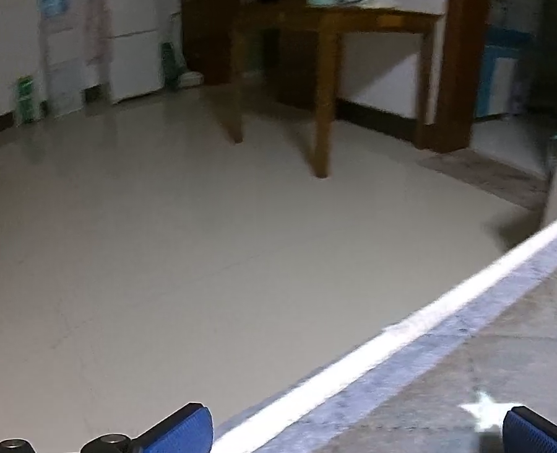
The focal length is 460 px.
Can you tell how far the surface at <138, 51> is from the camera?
3.980 m
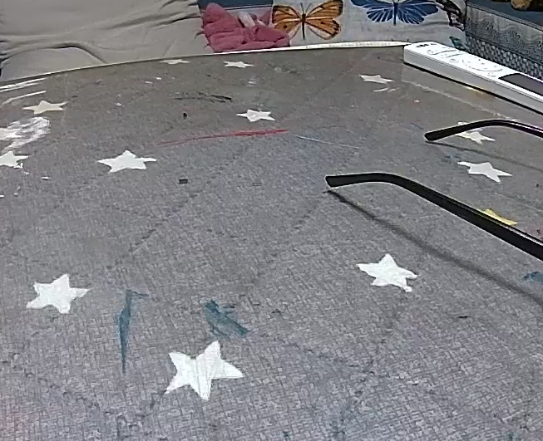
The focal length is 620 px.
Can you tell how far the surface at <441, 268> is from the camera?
0.252 m
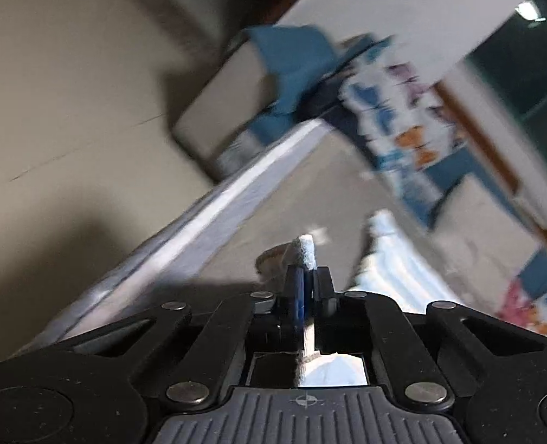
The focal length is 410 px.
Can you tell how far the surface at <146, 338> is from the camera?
0.083 m
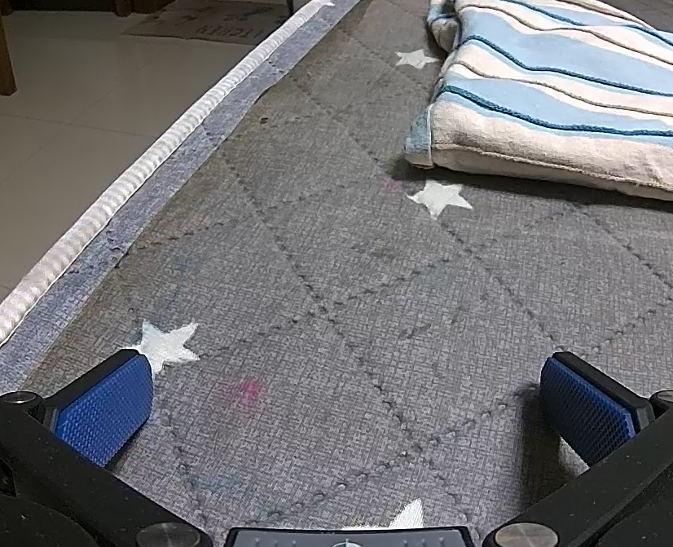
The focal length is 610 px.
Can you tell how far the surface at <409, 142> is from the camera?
0.226 m
